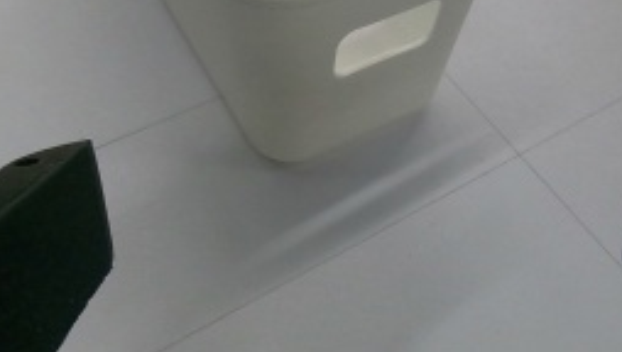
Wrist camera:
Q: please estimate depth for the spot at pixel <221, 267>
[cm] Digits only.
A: 20.0
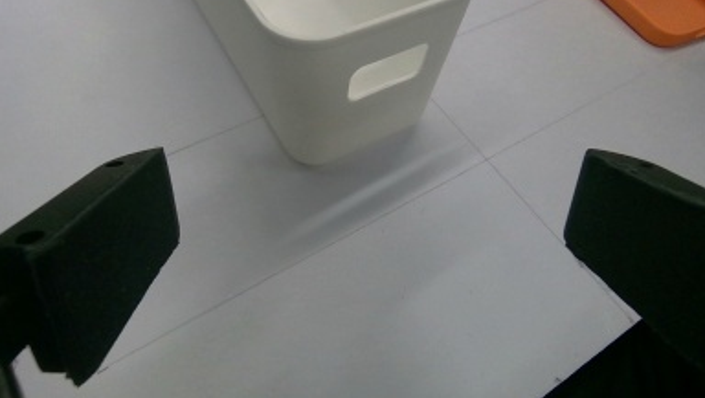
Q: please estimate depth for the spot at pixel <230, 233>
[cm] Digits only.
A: 20.1
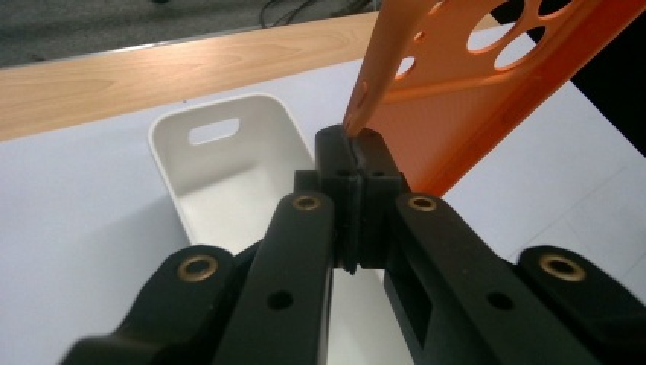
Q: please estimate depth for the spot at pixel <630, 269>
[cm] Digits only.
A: 40.0
